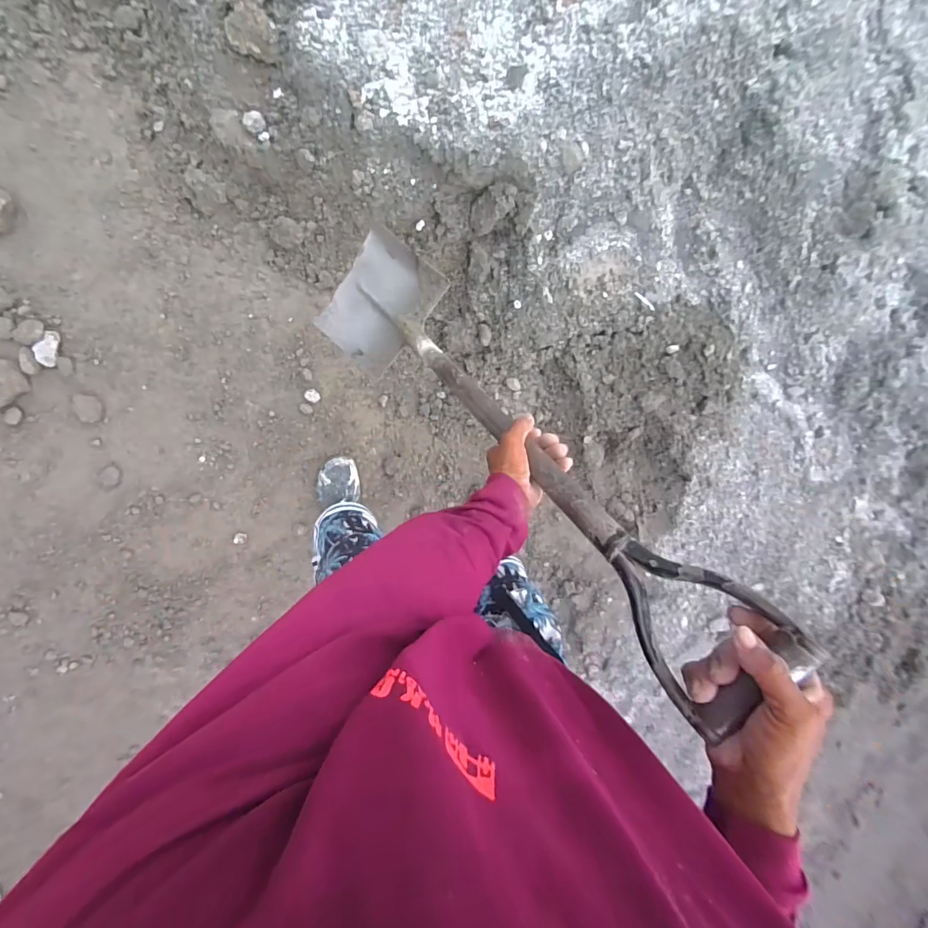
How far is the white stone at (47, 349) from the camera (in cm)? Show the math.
Edge pixels: (48, 330), (48, 368)
Actual size ~ 9.1 cm
Apparent size = 368 - 330 = 38 px
Focal length ~ 450 px
Depth = focal length * actual size / apparent size = 450 * 9.1 / 38 = 107.8 cm
